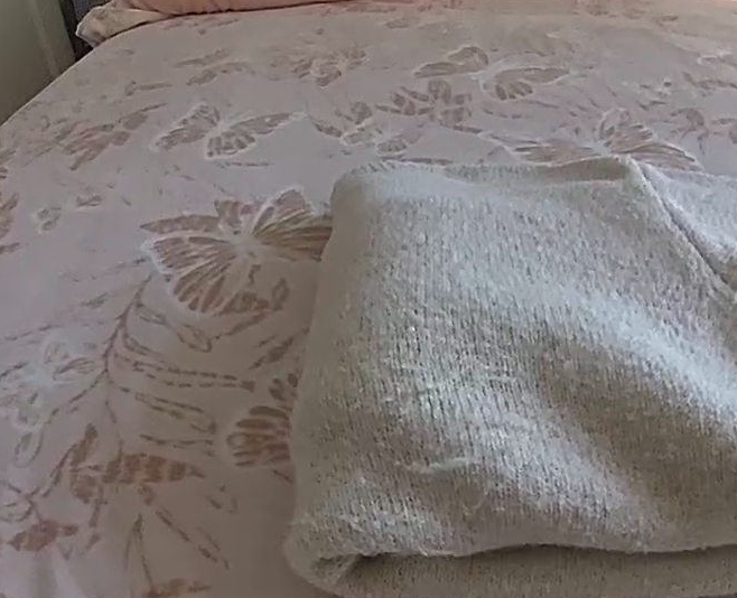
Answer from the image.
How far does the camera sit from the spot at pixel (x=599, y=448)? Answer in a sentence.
It's roughly 0.214 meters from the lens.
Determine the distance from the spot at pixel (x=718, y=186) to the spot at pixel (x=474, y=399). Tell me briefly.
0.213 meters or so.
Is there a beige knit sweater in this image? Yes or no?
Yes.
